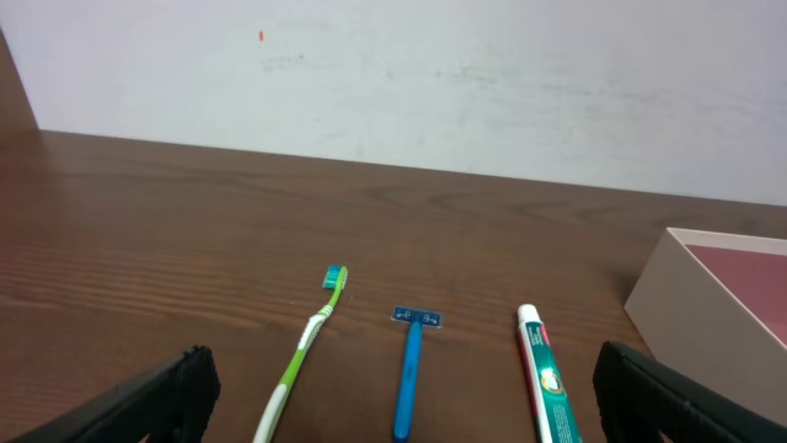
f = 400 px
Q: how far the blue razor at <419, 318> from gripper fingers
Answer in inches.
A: 9.5
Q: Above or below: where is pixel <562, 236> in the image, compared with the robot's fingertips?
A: above
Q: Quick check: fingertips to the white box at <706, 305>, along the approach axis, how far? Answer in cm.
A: 15.6
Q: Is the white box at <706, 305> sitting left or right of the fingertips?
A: right
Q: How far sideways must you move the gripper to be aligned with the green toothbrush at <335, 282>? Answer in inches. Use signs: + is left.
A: +2.2
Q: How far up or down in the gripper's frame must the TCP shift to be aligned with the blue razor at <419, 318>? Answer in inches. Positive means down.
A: +5.7
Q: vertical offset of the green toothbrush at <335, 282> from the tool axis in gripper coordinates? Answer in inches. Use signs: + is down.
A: +5.3
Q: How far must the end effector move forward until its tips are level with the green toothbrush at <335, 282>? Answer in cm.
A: 22.8
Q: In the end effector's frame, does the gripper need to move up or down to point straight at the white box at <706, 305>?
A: down
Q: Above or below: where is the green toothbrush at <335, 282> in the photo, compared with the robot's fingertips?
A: above
